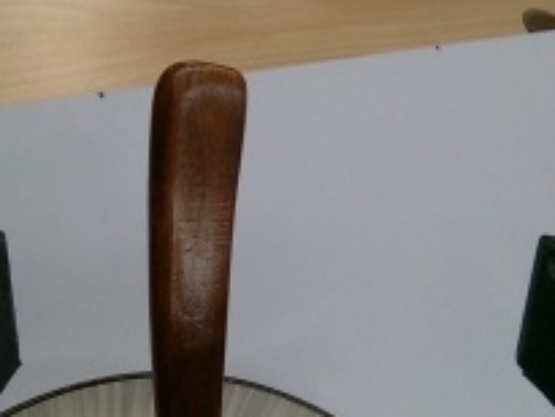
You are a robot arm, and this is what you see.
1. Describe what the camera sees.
A brown wooden handle stands out in the view, above a round, pale object with a dark rim that is partly cut off. Behind them is a plain white surface, with light wood along the top. Dark gripper fingers show at the left and right edges.
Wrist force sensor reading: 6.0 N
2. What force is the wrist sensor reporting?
6.0 N
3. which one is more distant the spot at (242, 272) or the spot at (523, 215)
The spot at (523, 215)
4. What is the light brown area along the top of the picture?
It is a light wooden surface, with visible grain.
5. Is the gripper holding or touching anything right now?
Nothing that can be seen
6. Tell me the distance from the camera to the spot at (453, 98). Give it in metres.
Approximately 0.329 metres
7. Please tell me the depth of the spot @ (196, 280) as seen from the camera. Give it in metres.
Approximately 0.095 metres
